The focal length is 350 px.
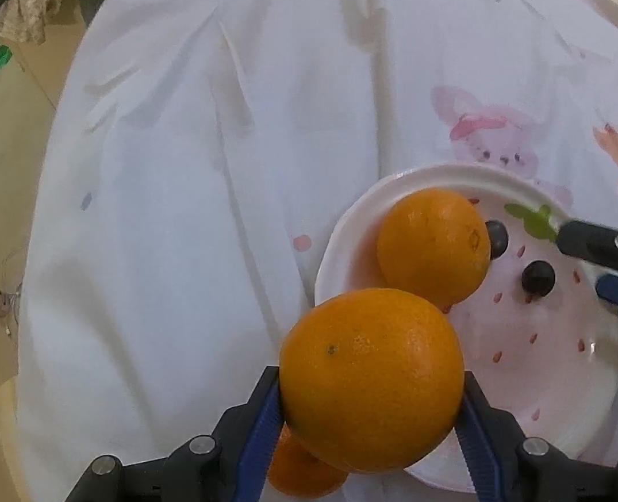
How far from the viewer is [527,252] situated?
20.8cm

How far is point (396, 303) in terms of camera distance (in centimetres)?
10.2

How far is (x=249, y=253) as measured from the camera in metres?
0.191

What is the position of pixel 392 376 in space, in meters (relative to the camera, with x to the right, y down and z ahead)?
(0.022, 0.033, 0.088)

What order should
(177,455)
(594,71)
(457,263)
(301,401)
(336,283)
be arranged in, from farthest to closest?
(594,71)
(336,283)
(457,263)
(301,401)
(177,455)

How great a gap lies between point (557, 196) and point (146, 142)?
0.291m

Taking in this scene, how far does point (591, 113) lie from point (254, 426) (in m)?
0.393

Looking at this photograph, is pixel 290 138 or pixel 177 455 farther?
pixel 290 138

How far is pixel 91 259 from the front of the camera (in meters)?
0.163

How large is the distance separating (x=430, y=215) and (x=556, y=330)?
0.404ft

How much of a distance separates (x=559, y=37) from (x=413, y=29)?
0.229m

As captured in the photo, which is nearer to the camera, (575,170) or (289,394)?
(289,394)

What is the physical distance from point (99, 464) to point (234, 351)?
105mm

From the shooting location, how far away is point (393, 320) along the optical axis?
0.319 ft

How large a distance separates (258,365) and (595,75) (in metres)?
0.470

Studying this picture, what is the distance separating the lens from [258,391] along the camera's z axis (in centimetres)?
10.0

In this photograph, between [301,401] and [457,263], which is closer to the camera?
[301,401]

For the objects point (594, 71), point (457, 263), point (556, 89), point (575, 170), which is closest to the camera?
point (457, 263)

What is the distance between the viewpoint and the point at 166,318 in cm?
16.5

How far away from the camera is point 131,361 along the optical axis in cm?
15.1

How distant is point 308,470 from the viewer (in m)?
0.128

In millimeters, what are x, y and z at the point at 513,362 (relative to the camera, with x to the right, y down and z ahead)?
(121, 66, 179)

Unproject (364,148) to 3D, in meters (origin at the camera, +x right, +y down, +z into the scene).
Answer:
(0.034, -0.068, 0.225)
